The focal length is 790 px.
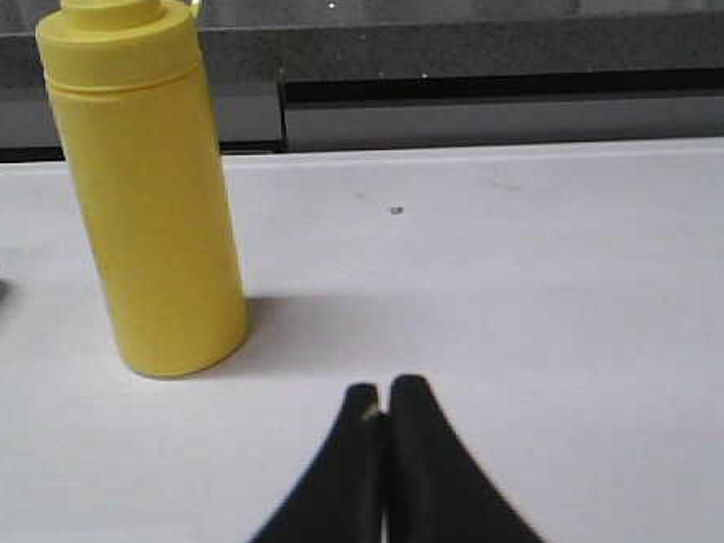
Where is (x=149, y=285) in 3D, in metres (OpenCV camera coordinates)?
(-0.093, 0.006, 0.352)

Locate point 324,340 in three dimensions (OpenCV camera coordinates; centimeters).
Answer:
(-1.9, 3.4, 40.2)

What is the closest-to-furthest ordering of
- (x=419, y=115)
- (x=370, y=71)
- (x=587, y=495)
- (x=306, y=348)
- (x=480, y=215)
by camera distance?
(x=587, y=495) < (x=306, y=348) < (x=480, y=215) < (x=370, y=71) < (x=419, y=115)

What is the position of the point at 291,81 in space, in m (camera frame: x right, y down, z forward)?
(-0.049, -0.132, 0.548)

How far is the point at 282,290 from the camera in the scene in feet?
1.45

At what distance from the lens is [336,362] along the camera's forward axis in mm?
386

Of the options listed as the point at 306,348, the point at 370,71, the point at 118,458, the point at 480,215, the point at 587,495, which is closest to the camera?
the point at 587,495

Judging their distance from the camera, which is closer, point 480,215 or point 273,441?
point 273,441

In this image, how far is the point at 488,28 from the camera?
1.715 ft

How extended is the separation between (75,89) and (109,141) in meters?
0.02

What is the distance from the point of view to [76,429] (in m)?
0.36

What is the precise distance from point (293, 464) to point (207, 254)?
99 millimetres

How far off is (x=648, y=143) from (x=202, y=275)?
359mm

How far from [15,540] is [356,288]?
201 millimetres

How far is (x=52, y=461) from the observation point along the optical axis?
13.56 inches

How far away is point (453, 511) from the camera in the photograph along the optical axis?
8.0 centimetres

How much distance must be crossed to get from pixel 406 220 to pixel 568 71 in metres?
0.16

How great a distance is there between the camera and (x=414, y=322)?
0.41 m

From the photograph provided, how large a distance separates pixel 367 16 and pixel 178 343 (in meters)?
0.28

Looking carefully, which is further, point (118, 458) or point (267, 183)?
point (267, 183)

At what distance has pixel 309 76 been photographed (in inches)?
21.50

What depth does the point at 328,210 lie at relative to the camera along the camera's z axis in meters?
0.51

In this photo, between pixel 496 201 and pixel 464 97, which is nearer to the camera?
pixel 496 201
